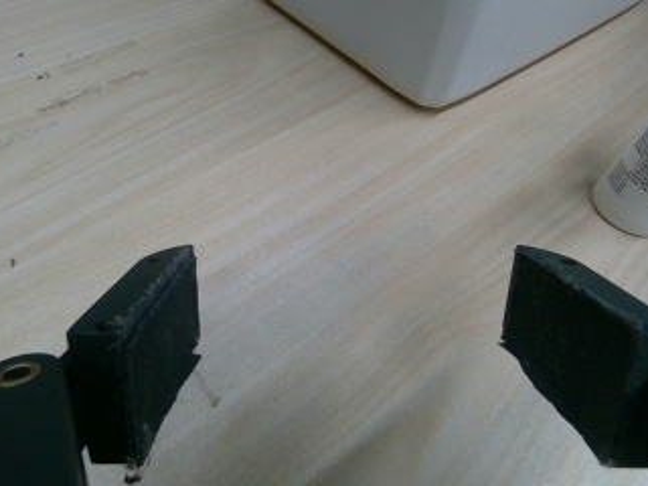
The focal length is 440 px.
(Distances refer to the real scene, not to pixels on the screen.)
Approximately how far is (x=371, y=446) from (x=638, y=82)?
0.761 feet

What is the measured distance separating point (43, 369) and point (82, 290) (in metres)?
0.092

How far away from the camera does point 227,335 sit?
0.139 meters

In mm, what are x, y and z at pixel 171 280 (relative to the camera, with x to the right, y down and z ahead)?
(-29, 7, 82)

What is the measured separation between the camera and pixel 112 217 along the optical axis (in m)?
0.162

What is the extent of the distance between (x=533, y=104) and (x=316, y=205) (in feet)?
0.409

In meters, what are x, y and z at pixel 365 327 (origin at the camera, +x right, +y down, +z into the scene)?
(0.013, 0.027, 0.144)

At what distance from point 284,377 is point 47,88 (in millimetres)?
177

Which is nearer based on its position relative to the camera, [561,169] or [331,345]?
[331,345]

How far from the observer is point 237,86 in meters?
0.210

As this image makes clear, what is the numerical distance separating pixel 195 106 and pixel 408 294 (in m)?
0.128

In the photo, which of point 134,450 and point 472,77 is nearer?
point 134,450

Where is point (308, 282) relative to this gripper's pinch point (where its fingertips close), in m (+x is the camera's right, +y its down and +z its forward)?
(-0.012, 0.006, 0.038)

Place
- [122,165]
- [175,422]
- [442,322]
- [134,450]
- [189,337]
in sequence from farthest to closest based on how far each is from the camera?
[122,165], [442,322], [175,422], [189,337], [134,450]

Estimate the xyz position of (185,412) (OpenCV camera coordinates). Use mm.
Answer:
(-40, 49, 125)

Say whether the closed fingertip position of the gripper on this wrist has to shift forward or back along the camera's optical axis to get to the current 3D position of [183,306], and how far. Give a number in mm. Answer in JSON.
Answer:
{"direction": "back", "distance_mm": 26}

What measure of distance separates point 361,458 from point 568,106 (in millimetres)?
191

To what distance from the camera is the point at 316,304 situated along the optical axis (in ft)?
0.483

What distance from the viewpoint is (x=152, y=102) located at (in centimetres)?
20.0

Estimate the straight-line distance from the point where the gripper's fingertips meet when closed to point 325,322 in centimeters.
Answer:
3.6

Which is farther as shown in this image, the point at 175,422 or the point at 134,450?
the point at 175,422

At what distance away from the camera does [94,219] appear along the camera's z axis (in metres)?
0.161

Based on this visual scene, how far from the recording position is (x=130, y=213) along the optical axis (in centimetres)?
16.4

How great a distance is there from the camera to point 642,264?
0.542ft

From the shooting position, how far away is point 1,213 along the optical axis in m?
0.160

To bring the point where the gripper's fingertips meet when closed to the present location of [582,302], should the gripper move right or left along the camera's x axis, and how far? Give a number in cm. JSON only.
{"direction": "right", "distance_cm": 3.6}

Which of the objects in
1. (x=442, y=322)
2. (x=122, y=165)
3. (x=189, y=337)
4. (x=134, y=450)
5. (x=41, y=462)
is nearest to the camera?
(x=41, y=462)
